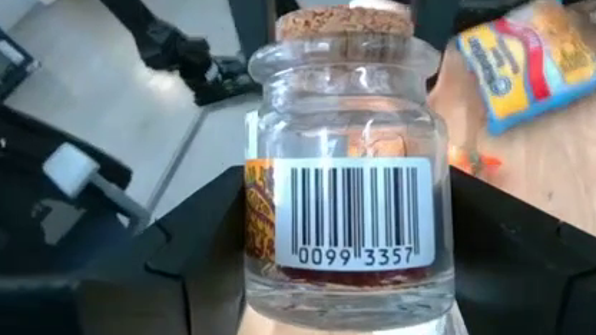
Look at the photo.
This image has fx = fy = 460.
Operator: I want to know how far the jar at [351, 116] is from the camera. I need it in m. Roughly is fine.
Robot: 0.08 m.
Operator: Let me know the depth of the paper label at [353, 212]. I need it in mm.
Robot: The camera is 78 mm from the paper label at [353, 212].
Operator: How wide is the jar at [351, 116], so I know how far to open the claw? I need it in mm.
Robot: Around 38 mm, I'd say.
